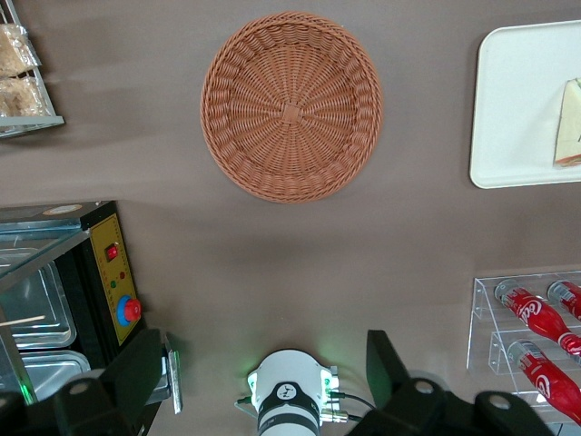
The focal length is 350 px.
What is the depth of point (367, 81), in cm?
55.0
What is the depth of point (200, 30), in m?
0.576
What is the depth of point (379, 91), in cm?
54.6
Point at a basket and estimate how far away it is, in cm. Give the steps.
Location: (293, 113)
Edges: (201, 107), (381, 107)
Size in the image = 381 - 201 = 180 px
Real size ≈ 28.7 cm
Distance = focal length × real size / size in the image = 350 × 28.7 / 180 = 55.8 cm
